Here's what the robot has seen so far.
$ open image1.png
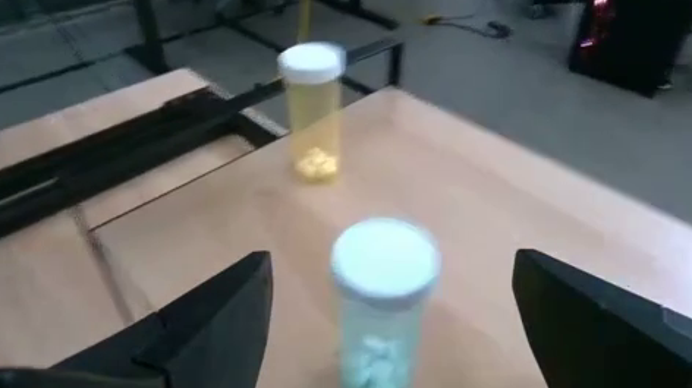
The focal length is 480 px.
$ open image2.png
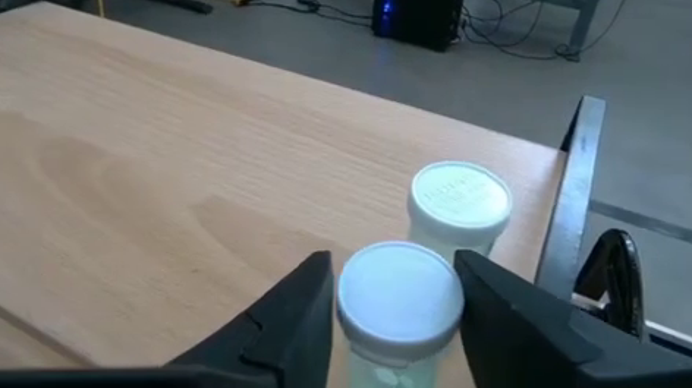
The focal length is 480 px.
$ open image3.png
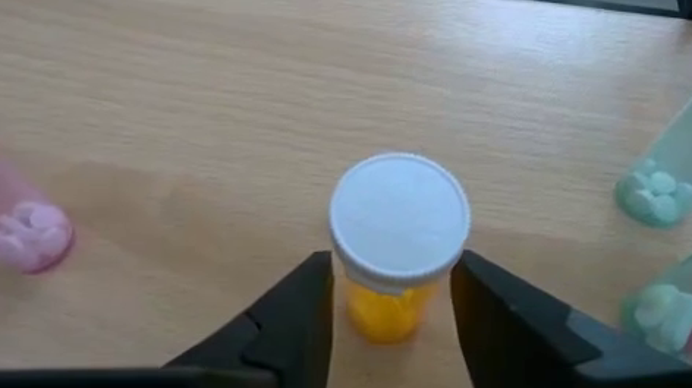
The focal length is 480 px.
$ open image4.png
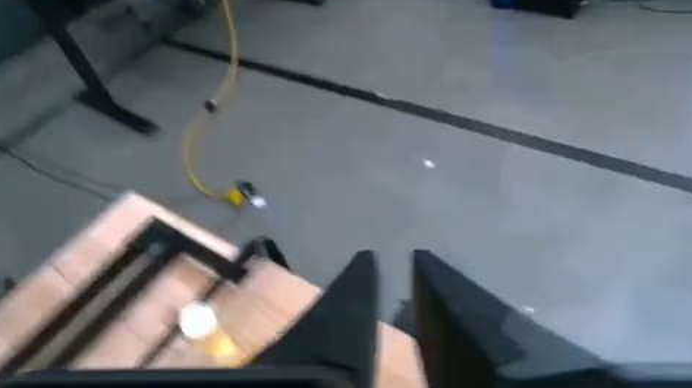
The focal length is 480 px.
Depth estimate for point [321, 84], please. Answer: About 241.8 cm.
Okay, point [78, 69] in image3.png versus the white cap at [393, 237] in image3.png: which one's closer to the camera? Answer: The closer one is the white cap at [393, 237] in image3.png.
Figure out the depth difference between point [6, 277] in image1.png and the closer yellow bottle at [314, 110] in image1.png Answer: By about 16.8 cm.
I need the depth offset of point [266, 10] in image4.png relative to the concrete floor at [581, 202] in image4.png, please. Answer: Point [266, 10] in image4.png sits 140.7 cm further back.
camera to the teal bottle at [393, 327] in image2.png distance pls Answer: Somewhere near 9.5 cm.
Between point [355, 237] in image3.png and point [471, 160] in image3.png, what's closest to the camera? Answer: Point [355, 237] in image3.png is closer to the camera.
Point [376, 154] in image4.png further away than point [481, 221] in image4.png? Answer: yes
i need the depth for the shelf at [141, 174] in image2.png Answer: About 21.9 cm from the camera.
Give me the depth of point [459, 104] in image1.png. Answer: 224.7 cm.
